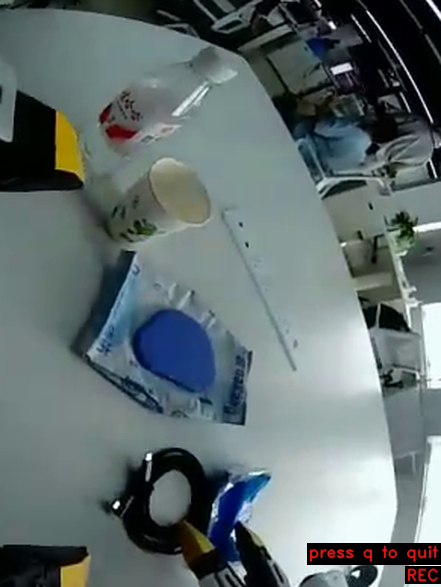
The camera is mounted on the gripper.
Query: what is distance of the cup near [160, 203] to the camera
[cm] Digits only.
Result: 24.6
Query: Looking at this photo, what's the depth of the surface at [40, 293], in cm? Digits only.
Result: 22.7
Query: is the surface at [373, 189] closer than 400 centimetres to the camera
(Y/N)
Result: Y
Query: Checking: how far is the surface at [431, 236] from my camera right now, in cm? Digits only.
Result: 550.8
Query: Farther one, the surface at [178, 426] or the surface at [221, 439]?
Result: surface at [221, 439]
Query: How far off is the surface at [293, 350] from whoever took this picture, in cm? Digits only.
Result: 54.4
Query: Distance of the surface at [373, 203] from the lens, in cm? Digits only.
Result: 271.6
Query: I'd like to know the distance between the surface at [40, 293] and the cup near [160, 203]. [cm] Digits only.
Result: 11.8
